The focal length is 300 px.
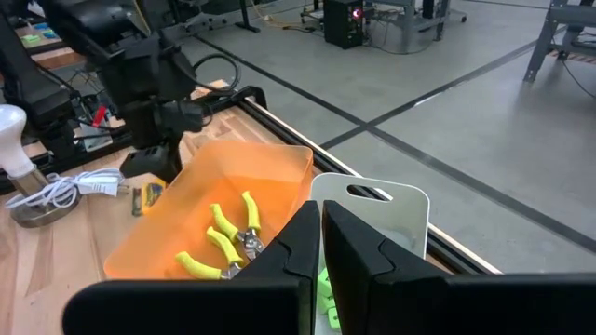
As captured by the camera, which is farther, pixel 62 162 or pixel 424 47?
pixel 424 47

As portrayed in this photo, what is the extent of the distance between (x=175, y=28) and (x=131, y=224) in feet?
16.01

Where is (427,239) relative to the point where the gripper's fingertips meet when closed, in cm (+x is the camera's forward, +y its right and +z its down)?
(26.6, 15.3, 7.4)

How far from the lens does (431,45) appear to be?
3253mm

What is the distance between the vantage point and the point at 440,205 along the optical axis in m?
1.52

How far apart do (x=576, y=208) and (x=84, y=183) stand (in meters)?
1.92

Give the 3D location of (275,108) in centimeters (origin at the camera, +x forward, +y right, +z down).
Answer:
(250.4, -16.9, -46.5)

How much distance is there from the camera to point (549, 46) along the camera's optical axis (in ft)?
7.77

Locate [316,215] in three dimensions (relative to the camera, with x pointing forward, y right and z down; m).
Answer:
(0.092, 0.006, 0.015)

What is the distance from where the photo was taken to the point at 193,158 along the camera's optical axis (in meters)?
0.46

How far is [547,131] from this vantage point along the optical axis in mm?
1909

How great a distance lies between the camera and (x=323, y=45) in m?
3.57

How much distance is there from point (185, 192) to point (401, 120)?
1984 millimetres

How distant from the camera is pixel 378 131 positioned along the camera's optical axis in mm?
2083

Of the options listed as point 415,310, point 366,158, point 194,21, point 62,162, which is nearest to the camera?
point 415,310

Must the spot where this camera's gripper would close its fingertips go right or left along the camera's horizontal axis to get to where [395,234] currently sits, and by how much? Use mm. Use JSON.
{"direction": "right", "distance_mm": 119}

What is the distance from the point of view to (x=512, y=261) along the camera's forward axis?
1.24 m

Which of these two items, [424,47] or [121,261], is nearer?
[121,261]

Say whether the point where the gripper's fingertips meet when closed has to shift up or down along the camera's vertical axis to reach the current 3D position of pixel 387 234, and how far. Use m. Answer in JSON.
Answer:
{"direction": "down", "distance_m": 0.073}

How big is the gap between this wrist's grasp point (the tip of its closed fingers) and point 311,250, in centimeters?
4.0

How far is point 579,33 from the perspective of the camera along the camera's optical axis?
7.454 feet

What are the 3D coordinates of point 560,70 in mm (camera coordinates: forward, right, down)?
(2523, 2214, -793)

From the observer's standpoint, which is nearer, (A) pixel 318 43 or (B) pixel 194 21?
(A) pixel 318 43

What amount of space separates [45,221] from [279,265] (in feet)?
1.90

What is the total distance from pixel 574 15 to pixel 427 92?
1.07 metres

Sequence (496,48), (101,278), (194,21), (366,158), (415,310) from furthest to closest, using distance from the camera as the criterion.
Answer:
(194,21), (496,48), (366,158), (101,278), (415,310)

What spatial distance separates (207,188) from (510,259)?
133.6 centimetres
